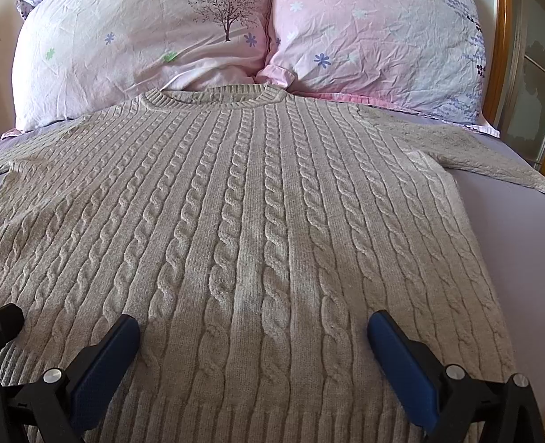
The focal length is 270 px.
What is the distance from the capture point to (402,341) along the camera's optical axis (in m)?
0.087

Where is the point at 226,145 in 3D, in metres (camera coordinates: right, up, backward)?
(-0.044, 0.074, -0.259)

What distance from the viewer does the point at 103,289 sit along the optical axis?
4.87 inches

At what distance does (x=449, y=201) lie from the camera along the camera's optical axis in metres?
0.200

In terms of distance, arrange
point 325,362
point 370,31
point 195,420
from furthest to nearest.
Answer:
1. point 370,31
2. point 325,362
3. point 195,420

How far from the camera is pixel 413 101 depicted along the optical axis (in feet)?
1.378

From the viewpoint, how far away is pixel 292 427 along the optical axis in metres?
0.083

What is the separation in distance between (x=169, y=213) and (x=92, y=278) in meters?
0.069

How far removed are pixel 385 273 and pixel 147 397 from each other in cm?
13.6

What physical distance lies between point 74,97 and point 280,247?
460mm

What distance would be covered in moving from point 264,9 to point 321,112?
0.243 metres

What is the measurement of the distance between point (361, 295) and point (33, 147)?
47.2cm

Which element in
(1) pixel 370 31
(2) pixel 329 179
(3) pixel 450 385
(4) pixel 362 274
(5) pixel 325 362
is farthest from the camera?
(1) pixel 370 31

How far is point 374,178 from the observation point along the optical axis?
22.4cm

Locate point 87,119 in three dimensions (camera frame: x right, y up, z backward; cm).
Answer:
(-29.4, 17.1, -34.7)

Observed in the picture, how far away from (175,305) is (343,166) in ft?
0.599

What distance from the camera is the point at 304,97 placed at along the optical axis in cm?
42.8

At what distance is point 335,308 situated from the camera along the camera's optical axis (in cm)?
12.5

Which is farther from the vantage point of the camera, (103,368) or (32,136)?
(32,136)

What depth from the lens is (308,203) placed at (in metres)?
0.192

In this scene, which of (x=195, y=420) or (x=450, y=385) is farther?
(x=195, y=420)

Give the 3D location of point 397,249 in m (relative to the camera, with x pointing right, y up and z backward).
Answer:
(0.079, -0.017, -0.161)
